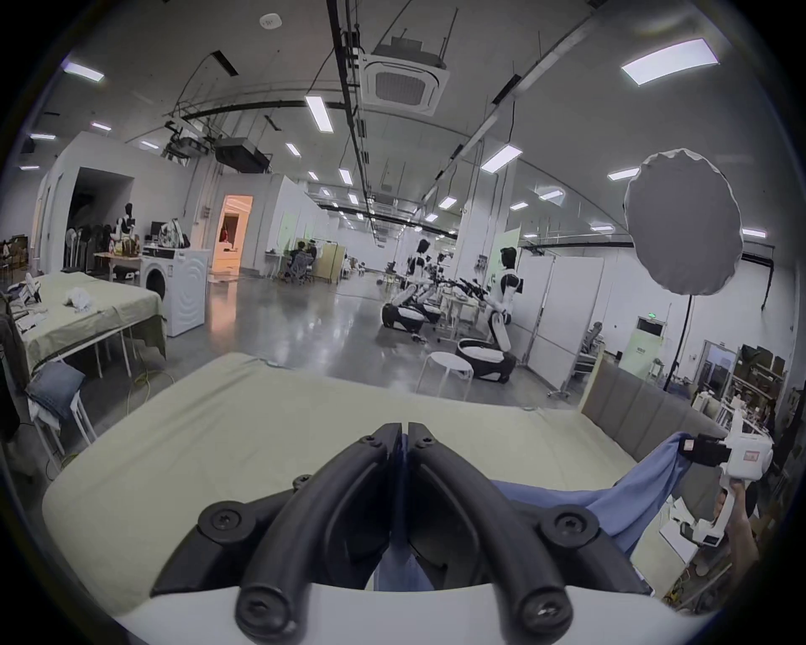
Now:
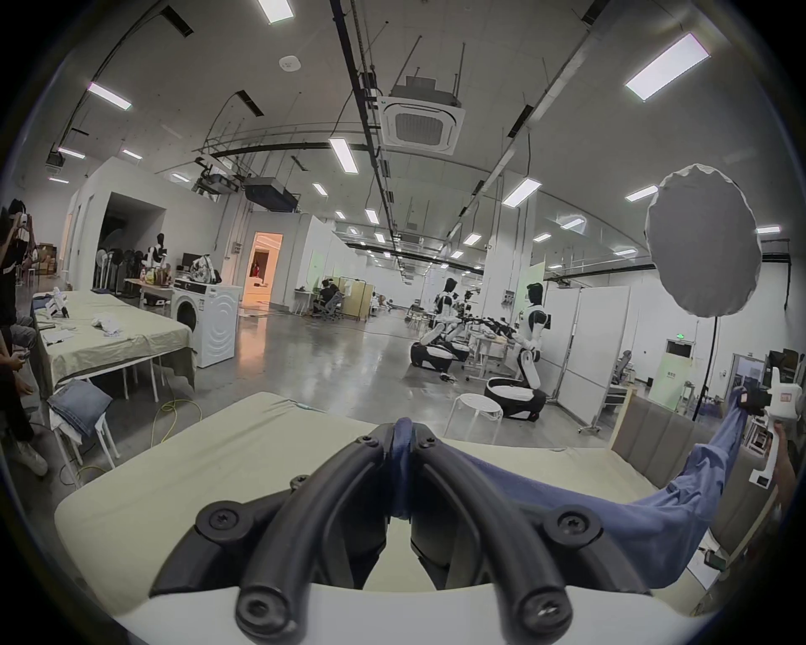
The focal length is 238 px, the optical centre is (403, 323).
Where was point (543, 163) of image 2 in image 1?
[526, 132]
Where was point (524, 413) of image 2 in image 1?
[494, 375]
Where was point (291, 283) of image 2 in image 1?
[262, 246]
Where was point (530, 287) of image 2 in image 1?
[504, 251]
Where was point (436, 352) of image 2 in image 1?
[407, 313]
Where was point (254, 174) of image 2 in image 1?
[225, 135]
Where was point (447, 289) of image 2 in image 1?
[420, 250]
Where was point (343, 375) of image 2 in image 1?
[315, 337]
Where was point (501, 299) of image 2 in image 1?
[474, 263]
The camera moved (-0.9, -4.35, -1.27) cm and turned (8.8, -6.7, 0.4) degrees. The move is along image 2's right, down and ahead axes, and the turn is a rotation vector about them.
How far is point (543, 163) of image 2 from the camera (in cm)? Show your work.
In image 1: (526, 132)
Lens distortion: too large to triangulate
Depth by eye: about 450.3 cm
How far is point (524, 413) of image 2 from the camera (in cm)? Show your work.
In image 1: (494, 375)
Lens distortion: too large to triangulate
Depth by eye: about 233.8 cm
